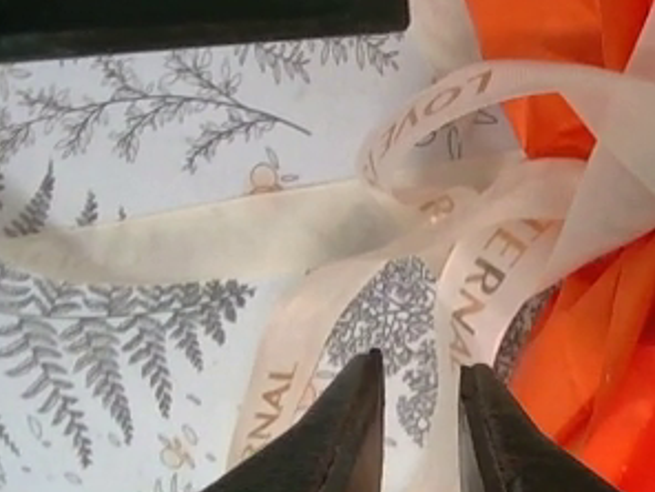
From the lens, the point at x=598, y=422 is about 18.4 cm away.
From the lens, the point at x=140, y=318 is about 29.2 cm away.
From the lens, the point at x=476, y=260 is about 20.4 cm away.
From the lens, the point at x=602, y=377 is about 17.9 cm away.
